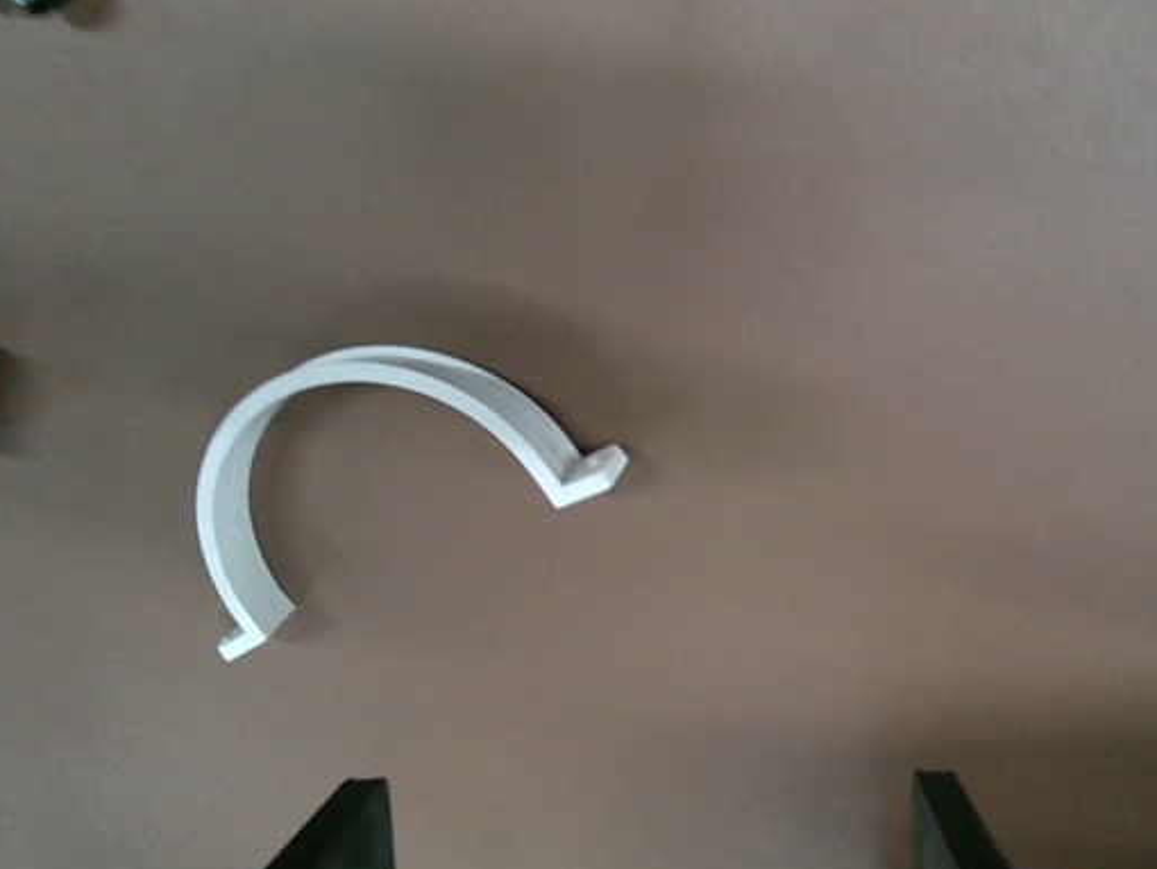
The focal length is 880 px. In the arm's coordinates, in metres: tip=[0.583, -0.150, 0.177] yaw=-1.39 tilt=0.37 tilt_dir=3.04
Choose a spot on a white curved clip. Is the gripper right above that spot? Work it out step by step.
White curved clip: at (225, 486)
Spot straight below the gripper: (736, 409)
Gap right in the image: about -0.206 m
Gap up in the image: about -0.031 m
Image right, in the arm's axes = (cos(yaw), sin(yaw)) = (cos(-1.39), sin(-1.39)) = (0.180, -0.984)
Image up, in the arm's axes = (-sin(yaw), cos(yaw)) = (0.984, 0.180)
Move = gap right * image right + gap up * image up = -0.206 * (0.180, -0.984) + (-0.031) * (0.984, 0.180) = (-0.068, 0.197) m
Target = tip + move = (0.583, -0.150) + (-0.068, 0.197) = (0.515, 0.047) m
Distance to move = sqrt((-0.068)^2 + 0.197^2) = 0.208 m
Lined up (within 0.02 m)? 0.208 >= 0.02, so no
